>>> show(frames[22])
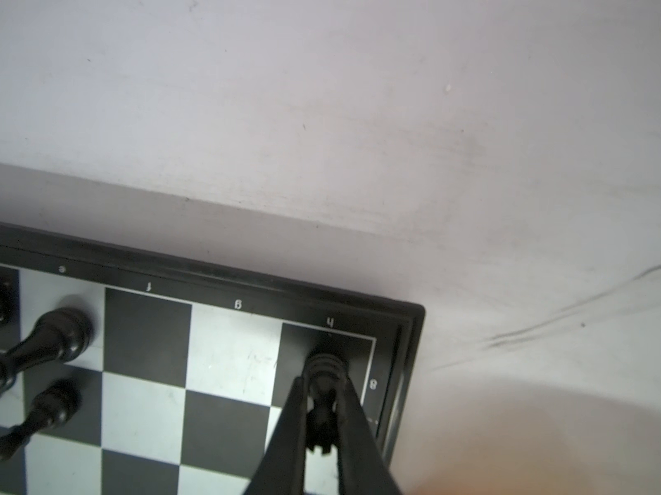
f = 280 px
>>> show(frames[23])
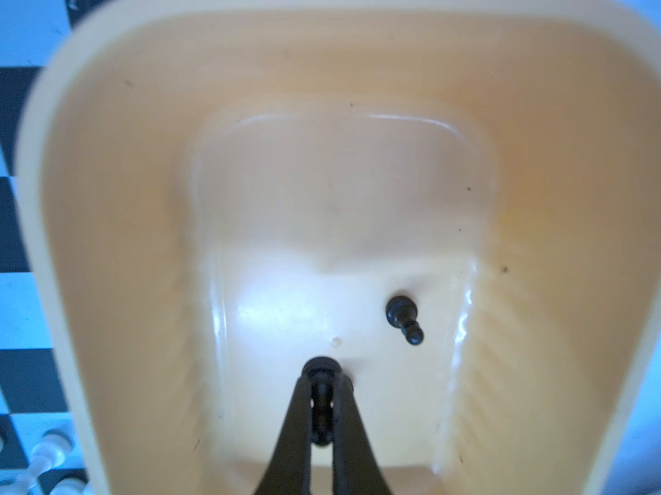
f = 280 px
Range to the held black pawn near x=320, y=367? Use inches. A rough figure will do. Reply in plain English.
Around 4 inches.

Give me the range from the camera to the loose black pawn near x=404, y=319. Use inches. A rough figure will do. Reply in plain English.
5 inches or so.

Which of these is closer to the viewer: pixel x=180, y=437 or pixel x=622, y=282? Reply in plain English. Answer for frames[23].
Pretty sure it's pixel x=622, y=282.

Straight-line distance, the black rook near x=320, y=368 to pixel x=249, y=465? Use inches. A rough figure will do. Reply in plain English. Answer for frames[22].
My estimate is 2 inches.

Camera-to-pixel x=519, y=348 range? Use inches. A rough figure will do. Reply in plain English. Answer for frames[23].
5 inches from the camera.

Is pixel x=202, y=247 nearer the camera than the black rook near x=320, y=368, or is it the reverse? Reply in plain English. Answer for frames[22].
The black rook near x=320, y=368 is nearer.

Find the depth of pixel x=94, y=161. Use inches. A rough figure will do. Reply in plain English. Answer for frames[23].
About 3 inches.

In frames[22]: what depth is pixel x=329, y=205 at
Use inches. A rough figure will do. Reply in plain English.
It's roughly 5 inches from the lens.

